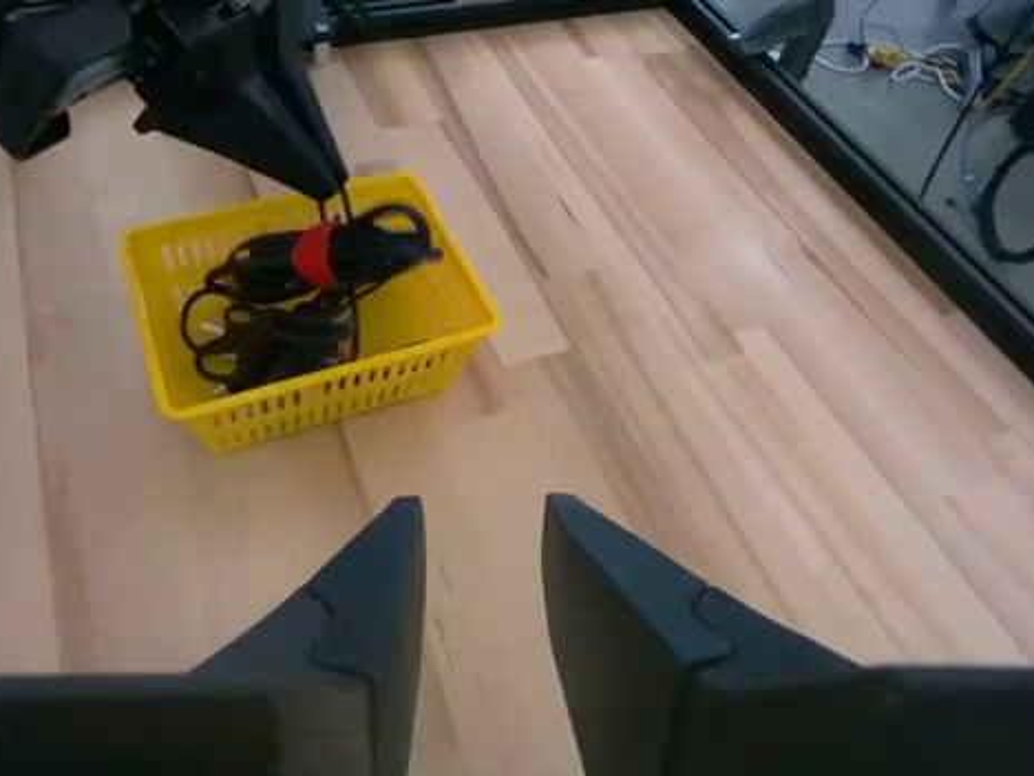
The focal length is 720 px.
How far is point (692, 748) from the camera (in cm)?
6.1
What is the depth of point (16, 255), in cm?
39.5
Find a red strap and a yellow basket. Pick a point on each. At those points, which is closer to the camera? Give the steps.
Red strap: pixel (310, 250), depth: about 31.5 cm
Yellow basket: pixel (429, 317), depth: about 37.2 cm
Depths: 31.5 < 37.2
Answer: red strap
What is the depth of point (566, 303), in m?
0.412
